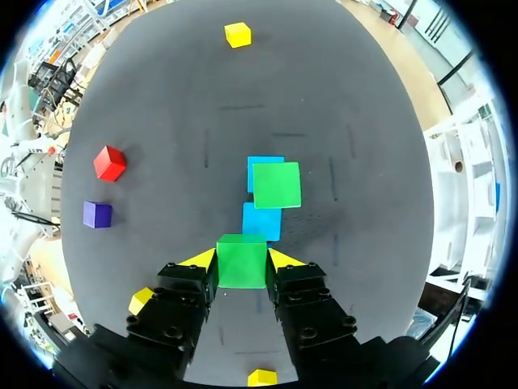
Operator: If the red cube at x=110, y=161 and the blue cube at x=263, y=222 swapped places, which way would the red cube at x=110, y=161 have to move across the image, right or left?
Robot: right
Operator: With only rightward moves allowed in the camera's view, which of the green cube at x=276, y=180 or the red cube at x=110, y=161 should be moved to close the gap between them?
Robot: the red cube
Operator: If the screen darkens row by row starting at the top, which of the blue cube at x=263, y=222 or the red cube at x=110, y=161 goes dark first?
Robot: the red cube
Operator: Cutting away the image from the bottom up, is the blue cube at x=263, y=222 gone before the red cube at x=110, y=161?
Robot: yes
